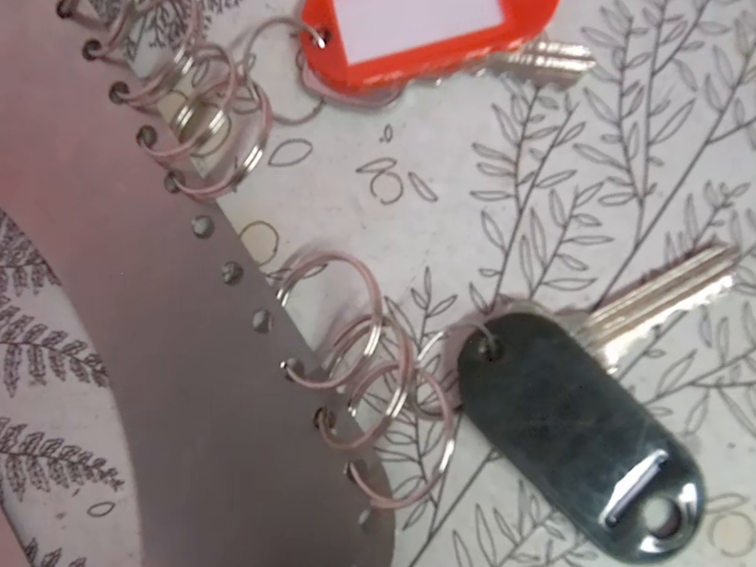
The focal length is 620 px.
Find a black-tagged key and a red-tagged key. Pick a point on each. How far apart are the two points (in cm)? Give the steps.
Black-tagged key: pixel (549, 407), depth: about 10.5 cm
Red-tagged key: pixel (414, 15), depth: about 11.7 cm
Offset in the image plane: about 7.1 cm
Depth offset = 11.7 - 10.5 = 1.2 cm
Total distance = sqrt(offset in the image plane^2 + depth offset^2) = sqrt(7.1^2 + 1.2^2) = 7.2 cm
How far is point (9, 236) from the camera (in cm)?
12.4
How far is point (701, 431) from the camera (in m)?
0.11
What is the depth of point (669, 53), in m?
0.11
